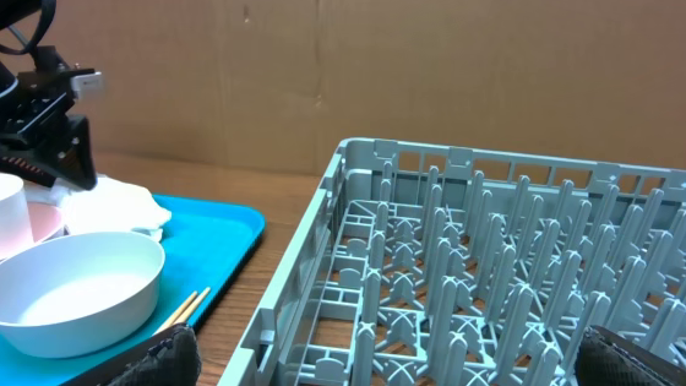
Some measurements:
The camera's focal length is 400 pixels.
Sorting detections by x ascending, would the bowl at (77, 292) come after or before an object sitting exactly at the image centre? before
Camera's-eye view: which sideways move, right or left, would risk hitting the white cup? left
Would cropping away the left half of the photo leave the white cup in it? no
